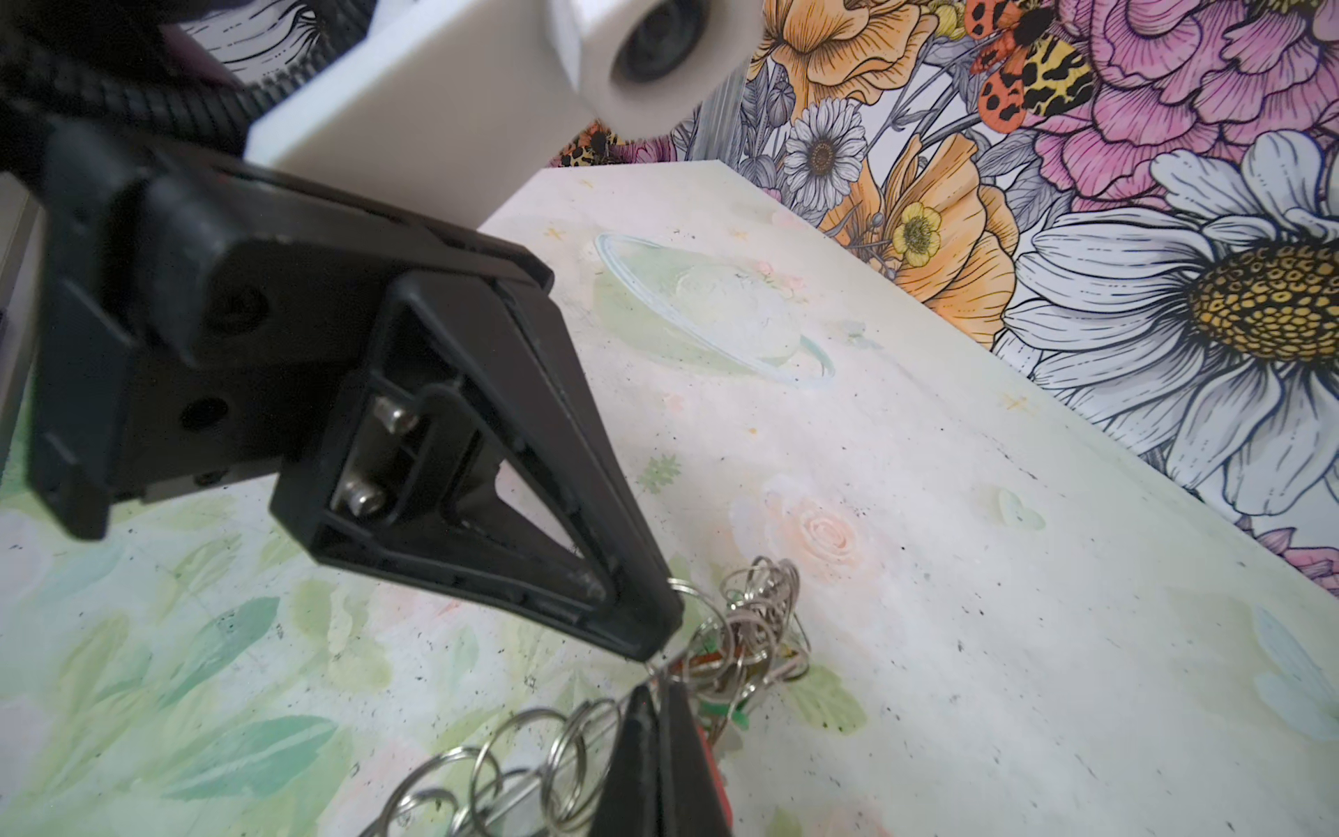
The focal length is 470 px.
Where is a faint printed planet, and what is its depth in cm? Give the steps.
Position in the image: (690, 306)
Edges: (597, 285), (802, 334)
Apparent size = sqrt((802 - 597)^2 + (334 - 285)^2) = 211 px
Real size ≈ 19.7 cm
Distance from the camera = focal length * real size / apparent size = 470 * 19.7 / 211 = 43.9 cm
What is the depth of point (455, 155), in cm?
9.6
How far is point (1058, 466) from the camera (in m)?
0.379
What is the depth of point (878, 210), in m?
0.574
